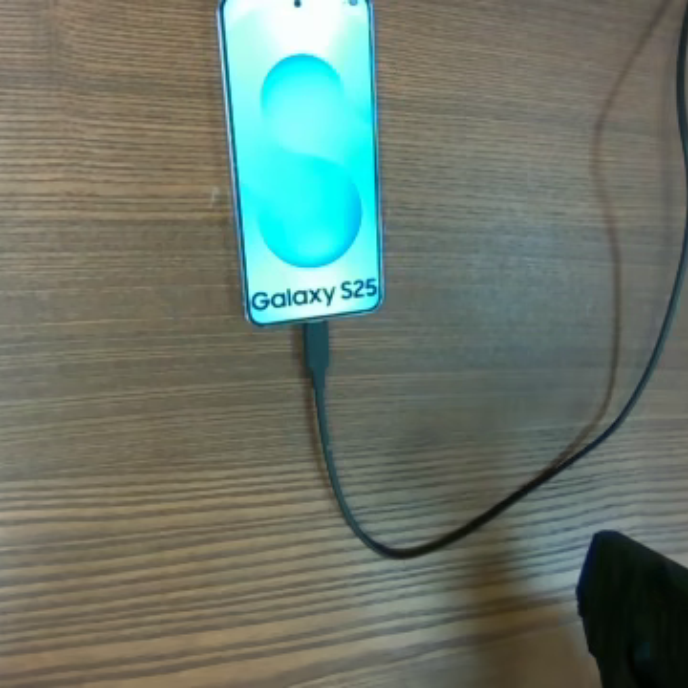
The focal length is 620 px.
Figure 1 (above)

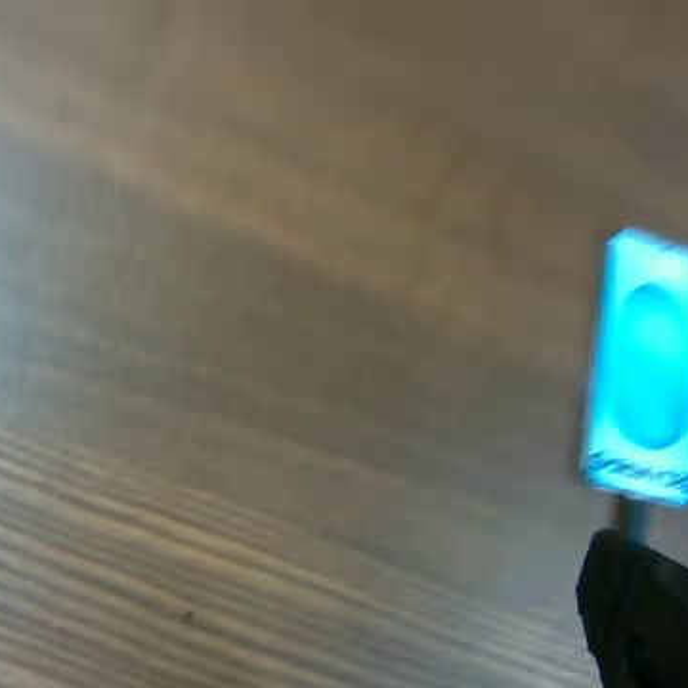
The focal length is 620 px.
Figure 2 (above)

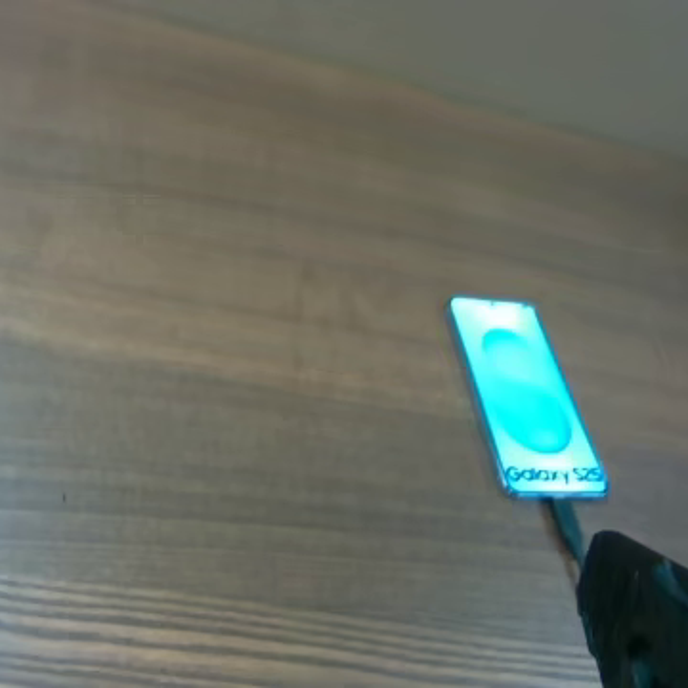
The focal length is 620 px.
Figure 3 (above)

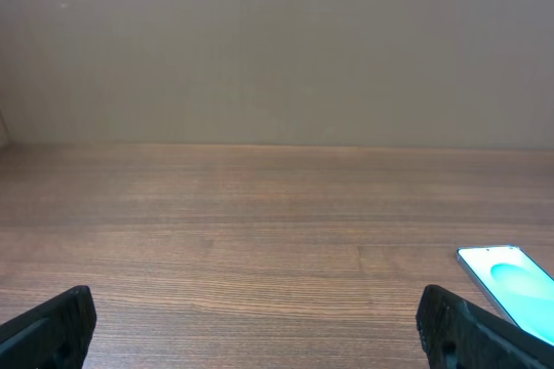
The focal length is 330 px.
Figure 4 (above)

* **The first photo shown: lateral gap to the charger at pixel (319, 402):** 1.9 cm right
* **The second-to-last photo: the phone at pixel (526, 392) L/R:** right
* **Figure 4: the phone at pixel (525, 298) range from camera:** 29.8 cm
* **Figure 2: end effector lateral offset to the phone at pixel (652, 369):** 20.3 cm right
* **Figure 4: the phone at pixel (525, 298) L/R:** right
